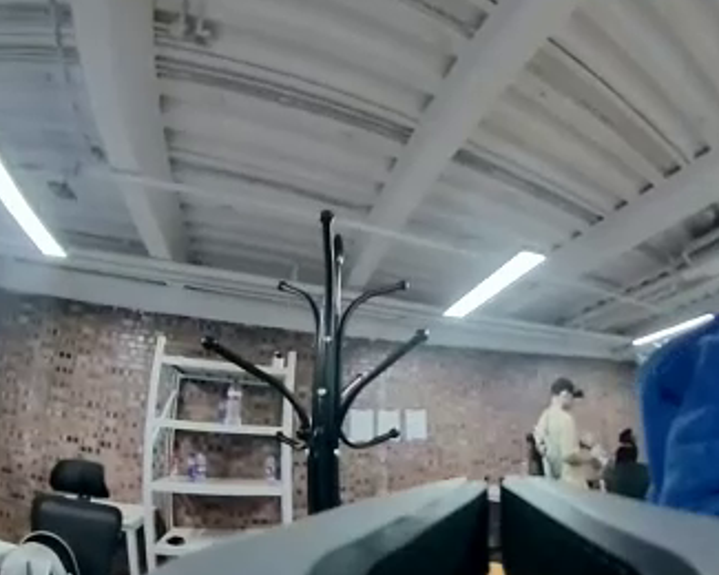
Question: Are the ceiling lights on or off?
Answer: Switched on

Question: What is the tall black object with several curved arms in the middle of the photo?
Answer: It is a coat stand.

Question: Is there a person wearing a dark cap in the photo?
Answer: Yes, a person on the right side is wearing a dark cap.

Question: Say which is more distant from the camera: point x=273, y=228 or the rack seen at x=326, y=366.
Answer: point x=273, y=228

